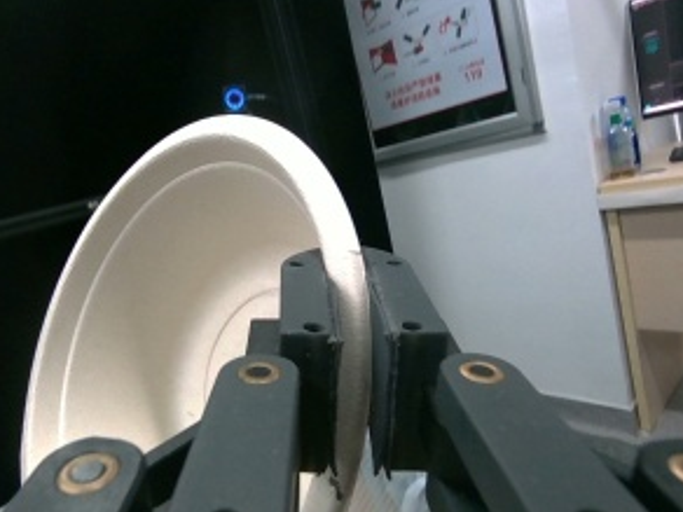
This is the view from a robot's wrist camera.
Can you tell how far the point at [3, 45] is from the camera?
43.6 inches or so.
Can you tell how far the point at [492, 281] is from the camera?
67.7 inches or so.
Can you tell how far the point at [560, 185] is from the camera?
58.1 inches or so.
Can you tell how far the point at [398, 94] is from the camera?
67.0 inches or so.
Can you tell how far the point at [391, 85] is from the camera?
67.2 inches or so.
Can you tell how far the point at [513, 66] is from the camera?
56.7 inches or so.
